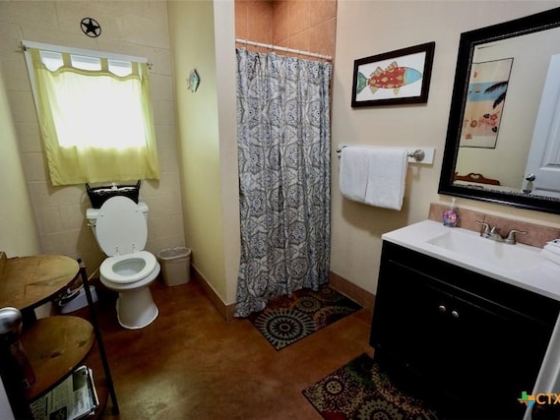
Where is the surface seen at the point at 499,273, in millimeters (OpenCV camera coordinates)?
(860, 251, 1084)

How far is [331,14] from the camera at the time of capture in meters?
2.12

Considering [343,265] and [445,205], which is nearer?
[445,205]

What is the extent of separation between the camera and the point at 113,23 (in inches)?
87.8

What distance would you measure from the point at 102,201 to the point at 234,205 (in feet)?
3.69

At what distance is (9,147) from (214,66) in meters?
1.37

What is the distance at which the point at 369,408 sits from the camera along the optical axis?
4.75ft

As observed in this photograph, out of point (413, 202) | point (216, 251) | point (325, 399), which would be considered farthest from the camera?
point (216, 251)

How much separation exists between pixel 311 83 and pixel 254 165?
2.52 feet

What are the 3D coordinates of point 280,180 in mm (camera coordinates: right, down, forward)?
(2, -224, 2147)

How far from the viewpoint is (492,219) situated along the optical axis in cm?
148

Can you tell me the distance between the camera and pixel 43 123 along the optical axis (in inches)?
82.9

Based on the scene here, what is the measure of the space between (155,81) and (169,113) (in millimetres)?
275

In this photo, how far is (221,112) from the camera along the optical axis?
1.80 m

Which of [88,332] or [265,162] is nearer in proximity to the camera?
[88,332]

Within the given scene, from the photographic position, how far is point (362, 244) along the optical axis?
2213mm

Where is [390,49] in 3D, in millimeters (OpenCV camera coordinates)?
(709, -1029, 1796)

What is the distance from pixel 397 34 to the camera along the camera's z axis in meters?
1.74

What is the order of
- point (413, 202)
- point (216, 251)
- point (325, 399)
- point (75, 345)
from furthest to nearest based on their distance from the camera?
point (216, 251)
point (413, 202)
point (325, 399)
point (75, 345)

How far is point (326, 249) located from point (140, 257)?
1522 mm

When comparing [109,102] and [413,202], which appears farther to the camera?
[109,102]

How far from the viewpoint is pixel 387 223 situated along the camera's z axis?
2005mm

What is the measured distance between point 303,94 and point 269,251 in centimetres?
122
